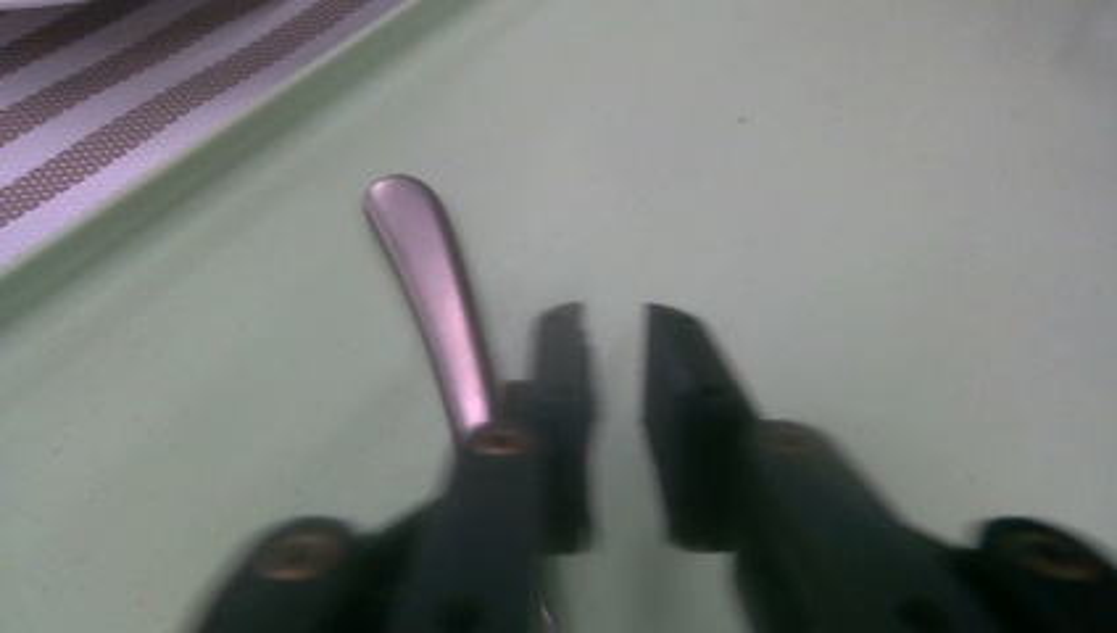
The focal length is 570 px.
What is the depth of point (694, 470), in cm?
7.7
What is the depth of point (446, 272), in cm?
14.1
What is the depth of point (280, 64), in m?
0.17
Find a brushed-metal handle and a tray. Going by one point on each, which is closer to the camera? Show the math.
Brushed-metal handle: at (404, 212), depth ~ 14.7 cm
Tray: at (815, 172), depth ~ 16.7 cm
Compare the depths: 14.7 < 16.7
Answer: brushed-metal handle
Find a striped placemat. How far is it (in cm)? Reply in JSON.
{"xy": [130, 72], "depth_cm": 16.1}
